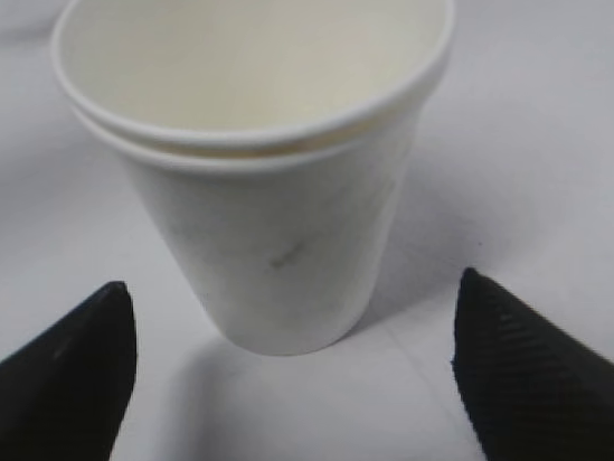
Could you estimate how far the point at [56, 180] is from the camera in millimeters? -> roughly 201mm
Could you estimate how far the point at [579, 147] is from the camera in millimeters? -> roughly 198mm
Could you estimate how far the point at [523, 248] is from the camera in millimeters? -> roughly 170mm
